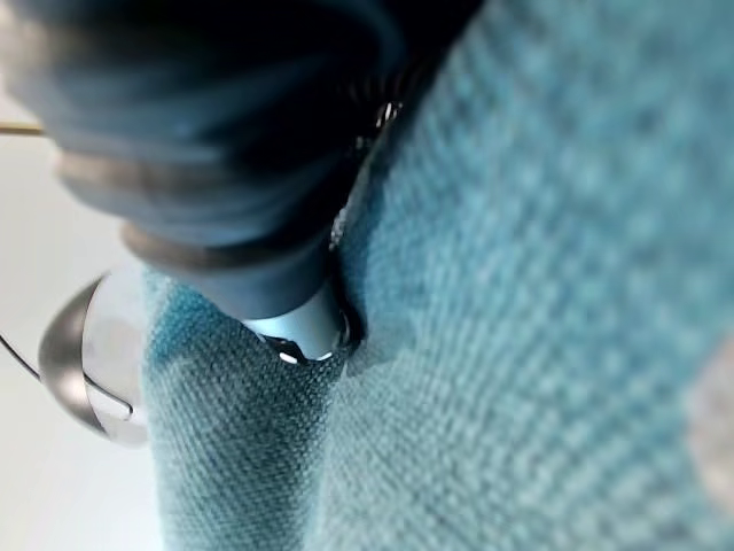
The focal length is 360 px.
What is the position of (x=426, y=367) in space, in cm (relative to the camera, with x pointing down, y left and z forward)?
(1.6, -1.6, 8.0)

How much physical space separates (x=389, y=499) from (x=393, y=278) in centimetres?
5.6

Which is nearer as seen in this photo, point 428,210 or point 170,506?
point 428,210

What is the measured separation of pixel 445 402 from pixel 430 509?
0.026 m

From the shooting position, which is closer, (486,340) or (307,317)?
(486,340)

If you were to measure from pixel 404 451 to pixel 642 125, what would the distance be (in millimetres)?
77

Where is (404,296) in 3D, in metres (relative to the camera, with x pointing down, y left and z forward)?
(0.001, -0.012, 0.080)

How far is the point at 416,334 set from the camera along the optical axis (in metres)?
0.080

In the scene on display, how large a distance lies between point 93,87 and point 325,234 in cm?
4.4

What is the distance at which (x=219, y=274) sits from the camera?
0.242ft

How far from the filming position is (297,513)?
0.116 metres

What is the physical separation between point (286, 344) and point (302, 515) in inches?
2.37

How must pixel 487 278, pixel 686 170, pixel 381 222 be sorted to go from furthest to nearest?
pixel 381 222
pixel 487 278
pixel 686 170

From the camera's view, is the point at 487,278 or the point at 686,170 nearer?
the point at 686,170

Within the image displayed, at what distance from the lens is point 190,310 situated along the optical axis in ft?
0.337

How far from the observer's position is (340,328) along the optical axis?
3.96 inches

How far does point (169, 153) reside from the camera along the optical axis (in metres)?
0.052

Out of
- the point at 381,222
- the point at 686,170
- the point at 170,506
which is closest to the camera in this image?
the point at 686,170

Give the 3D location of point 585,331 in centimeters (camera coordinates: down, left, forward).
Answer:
(0.5, -3.3, 5.1)

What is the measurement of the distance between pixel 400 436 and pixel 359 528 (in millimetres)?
30

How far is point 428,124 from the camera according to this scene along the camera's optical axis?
0.065m

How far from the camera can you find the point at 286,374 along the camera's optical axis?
10.7 cm

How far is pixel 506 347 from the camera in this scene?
0.062 metres
